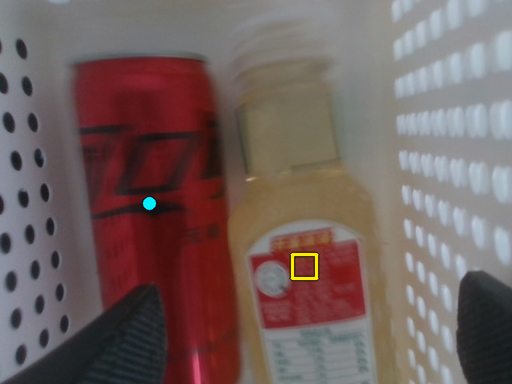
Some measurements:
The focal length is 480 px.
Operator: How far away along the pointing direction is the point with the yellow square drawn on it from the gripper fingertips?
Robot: Approximately 2.0 inches.
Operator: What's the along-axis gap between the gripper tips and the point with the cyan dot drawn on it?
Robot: Approximately 2.4 inches.
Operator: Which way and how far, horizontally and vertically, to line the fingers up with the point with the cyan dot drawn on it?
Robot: Left by 2.3 inches, then up by 0.1 inches.
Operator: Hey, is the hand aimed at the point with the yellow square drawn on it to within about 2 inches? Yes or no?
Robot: Yes.
